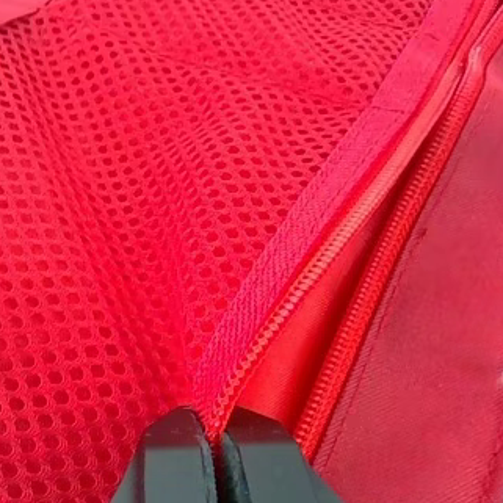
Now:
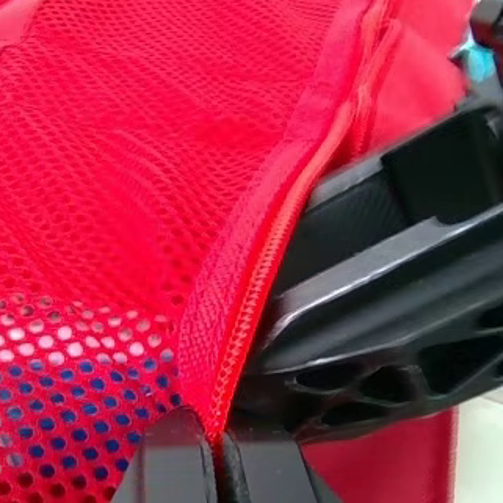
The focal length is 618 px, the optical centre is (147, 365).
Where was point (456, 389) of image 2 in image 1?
moved
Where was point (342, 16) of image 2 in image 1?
out of view
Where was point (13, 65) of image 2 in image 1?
out of view
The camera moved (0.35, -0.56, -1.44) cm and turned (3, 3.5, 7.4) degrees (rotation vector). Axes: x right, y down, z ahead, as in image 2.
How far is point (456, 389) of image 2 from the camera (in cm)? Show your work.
Match in image 1: it moved, so can't triangulate
Depth ≈ 10.1 cm
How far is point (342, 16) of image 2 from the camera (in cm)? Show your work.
Match in image 1: out of view, so can't triangulate
Depth ≈ 20.2 cm
